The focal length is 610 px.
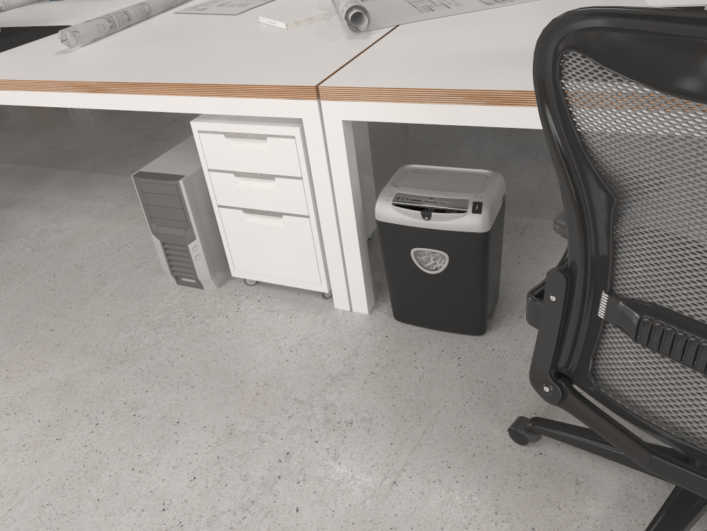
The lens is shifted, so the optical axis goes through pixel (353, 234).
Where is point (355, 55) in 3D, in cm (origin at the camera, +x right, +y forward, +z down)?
(1, 185, -54)

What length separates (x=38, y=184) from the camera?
3.30 metres

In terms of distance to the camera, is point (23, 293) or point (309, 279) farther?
point (23, 293)

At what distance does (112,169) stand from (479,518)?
2748 mm

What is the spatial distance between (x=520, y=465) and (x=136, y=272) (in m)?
1.63

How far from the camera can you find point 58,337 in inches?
83.1

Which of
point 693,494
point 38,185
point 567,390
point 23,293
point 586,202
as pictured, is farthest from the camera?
point 38,185

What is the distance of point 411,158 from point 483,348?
140cm

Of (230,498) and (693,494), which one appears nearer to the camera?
(693,494)

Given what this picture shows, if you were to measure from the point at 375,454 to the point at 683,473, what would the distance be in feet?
2.58

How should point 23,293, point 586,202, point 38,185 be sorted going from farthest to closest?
point 38,185 → point 23,293 → point 586,202

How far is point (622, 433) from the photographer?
0.97m

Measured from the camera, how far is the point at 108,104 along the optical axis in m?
1.99

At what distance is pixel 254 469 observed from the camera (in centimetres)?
154

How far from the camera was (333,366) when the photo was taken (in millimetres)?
1821

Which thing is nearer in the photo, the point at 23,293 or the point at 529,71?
the point at 529,71

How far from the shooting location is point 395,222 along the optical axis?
173cm

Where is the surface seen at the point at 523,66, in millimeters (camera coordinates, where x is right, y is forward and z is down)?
(435, 1569, -430)

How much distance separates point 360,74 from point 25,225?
2017 mm

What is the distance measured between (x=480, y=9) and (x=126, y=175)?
204 centimetres

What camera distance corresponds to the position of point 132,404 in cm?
179

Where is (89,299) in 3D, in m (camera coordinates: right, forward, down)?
(-0.99, 2.28, 0.24)

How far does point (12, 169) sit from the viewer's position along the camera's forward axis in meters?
3.54
